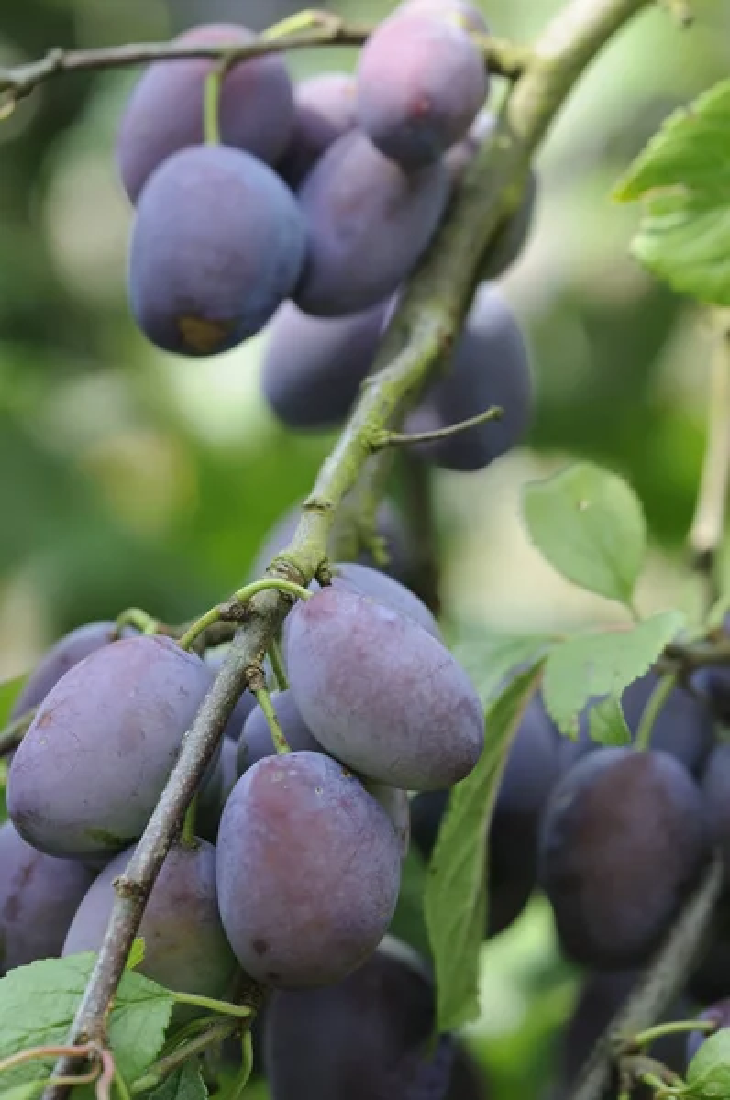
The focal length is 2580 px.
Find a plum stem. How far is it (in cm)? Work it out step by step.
Location: (239, 605)
Opposite edges: (178, 638), (294, 582)
Size in pixels = √((294 − 178)² + (638 − 582)²) = 129 px
Physical size ≈ 1.9 cm
Distance = focal length × physical size ÷ size in pixels = 2580 × 1.9 ÷ 129 = 38.0 cm
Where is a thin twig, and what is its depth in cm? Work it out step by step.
Location: (420, 528)
Opposite edges: (413, 455), (435, 615)
Size in pixels = √((435 − 413)² + (615 − 455)²) = 162 px
Physical size ≈ 3.7 cm
Distance = focal length × physical size ÷ size in pixels = 2580 × 3.7 ÷ 162 = 58.9 cm
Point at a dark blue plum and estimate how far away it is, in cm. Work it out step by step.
Location: (507, 818)
Opposite edges: (486, 934), (540, 701)
Size in pixels = √((540 − 486)² + (934 − 701)²) = 239 px
Physical size ≈ 4.7 cm
Distance = focal length × physical size ÷ size in pixels = 2580 × 4.7 ÷ 239 = 50.7 cm
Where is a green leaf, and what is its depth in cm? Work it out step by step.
Location: (466, 868)
Opposite edges: (441, 1029), (521, 673)
Size in pixels = √((521 − 441)² + (1029 − 673)²) = 365 px
Physical size ≈ 6.6 cm
Distance = focal length × physical size ÷ size in pixels = 2580 × 6.6 ÷ 365 = 46.7 cm
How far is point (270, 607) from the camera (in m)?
0.389
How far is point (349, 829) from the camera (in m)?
0.378
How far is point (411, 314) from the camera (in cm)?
49.2
